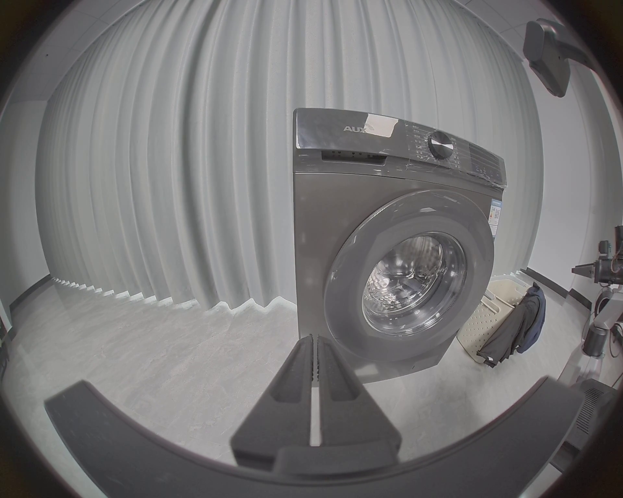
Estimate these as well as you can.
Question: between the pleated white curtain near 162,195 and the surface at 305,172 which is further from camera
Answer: The pleated white curtain near 162,195

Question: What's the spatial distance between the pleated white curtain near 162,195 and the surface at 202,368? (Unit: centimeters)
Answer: Approximately 92.1 centimeters

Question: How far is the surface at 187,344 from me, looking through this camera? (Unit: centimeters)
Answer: Approximately 67.1 centimeters

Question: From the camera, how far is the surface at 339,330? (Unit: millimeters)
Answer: Approximately 378 millimeters

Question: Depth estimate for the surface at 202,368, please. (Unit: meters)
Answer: Approximately 0.566 meters

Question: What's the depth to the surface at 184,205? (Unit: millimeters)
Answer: Approximately 734 millimeters

